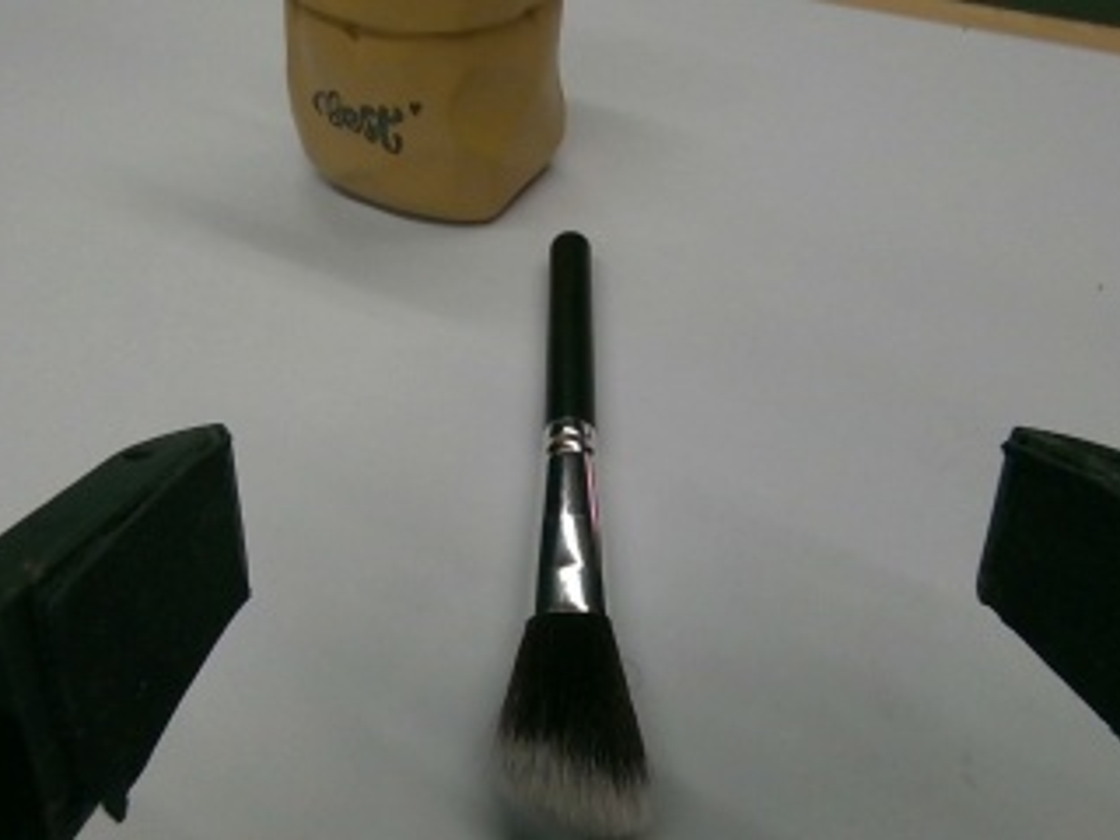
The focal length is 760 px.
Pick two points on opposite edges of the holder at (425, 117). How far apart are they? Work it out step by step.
Physical span ≈ 8.1 cm
Edge pixels: (295, 112), (565, 112)
Span in the image = 565 - 295 = 270 px
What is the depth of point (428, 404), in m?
0.18
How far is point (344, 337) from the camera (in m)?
0.20
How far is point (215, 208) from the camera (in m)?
0.24
